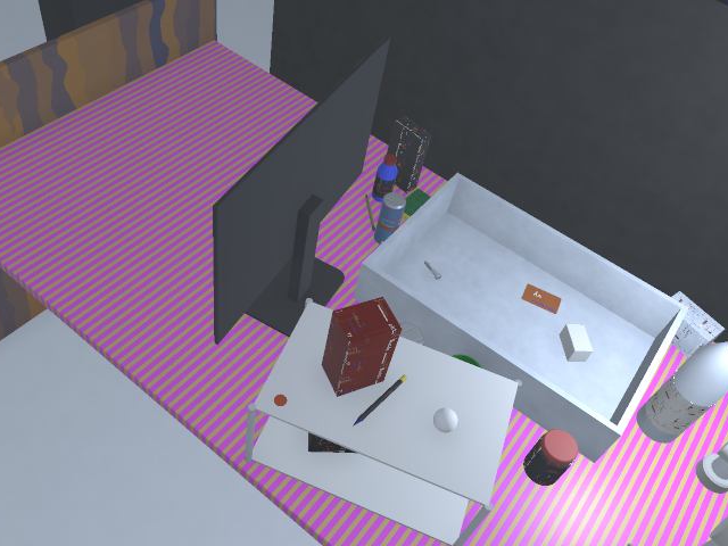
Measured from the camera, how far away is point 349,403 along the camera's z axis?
1.146 metres

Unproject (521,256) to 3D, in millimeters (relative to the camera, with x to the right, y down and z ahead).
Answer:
(386, -40, 1702)

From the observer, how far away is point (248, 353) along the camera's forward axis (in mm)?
1406

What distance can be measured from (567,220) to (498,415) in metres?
1.031

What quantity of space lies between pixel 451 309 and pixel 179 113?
35.96 inches

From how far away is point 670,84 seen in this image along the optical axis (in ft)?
5.425

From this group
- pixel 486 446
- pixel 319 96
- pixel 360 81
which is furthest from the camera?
pixel 319 96

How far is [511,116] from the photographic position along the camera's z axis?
1.966m

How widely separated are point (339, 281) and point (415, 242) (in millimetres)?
238

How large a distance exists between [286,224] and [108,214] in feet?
1.792

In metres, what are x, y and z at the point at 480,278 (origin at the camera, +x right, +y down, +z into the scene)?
(0.275, 0.012, 1.637)

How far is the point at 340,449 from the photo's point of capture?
1.284m

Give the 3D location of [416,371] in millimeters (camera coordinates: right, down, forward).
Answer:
(92, 172, 1207)

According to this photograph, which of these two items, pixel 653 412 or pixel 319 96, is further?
pixel 319 96

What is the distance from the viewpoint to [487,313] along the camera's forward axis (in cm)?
157.1

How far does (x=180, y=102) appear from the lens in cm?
187.7

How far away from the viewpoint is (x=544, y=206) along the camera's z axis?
2.075 meters

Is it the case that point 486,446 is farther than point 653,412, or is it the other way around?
point 653,412

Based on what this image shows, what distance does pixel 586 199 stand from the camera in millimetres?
1973

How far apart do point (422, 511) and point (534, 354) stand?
1.495 ft

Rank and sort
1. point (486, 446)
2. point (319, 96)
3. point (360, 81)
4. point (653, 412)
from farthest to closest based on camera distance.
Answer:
point (319, 96)
point (653, 412)
point (360, 81)
point (486, 446)

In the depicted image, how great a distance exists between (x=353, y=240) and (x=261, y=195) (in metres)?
0.575

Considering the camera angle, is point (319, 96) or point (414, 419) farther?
point (319, 96)
